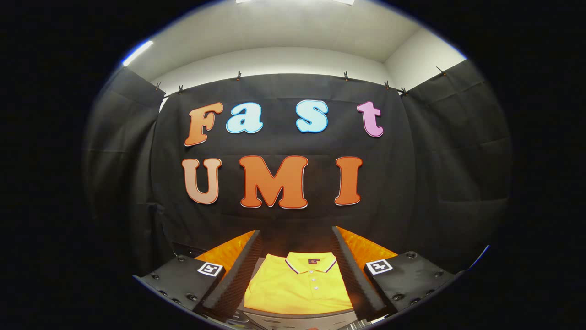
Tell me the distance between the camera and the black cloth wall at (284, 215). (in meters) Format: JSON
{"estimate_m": 0.798}
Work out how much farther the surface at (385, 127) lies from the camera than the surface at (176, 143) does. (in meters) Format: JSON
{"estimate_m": 0.150}
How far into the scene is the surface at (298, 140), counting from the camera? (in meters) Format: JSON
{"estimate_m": 0.856}
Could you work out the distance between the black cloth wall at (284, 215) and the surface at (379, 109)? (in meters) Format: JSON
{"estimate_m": 1.122}
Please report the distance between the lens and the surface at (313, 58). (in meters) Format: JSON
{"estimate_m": 1.079}
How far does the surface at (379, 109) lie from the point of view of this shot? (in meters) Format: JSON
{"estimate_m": 0.948}
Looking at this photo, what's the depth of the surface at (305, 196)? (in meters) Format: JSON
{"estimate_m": 0.818}
